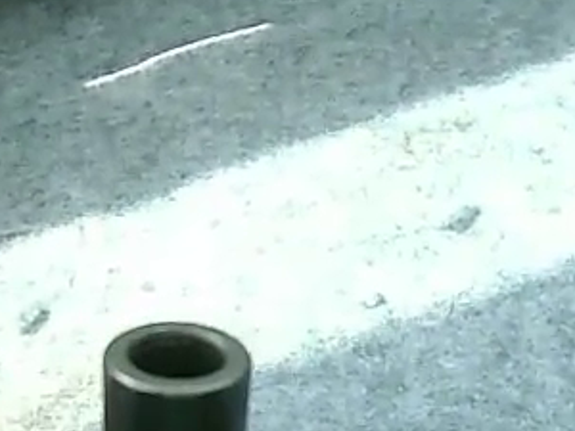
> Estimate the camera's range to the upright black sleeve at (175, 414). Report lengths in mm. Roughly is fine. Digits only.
100
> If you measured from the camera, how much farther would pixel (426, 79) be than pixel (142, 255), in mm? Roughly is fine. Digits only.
61
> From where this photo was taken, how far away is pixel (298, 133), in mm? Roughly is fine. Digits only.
320
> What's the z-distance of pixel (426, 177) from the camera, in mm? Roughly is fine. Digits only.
304
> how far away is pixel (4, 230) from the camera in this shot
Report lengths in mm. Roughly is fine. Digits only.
287
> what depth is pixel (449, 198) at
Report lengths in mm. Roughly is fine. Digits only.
297
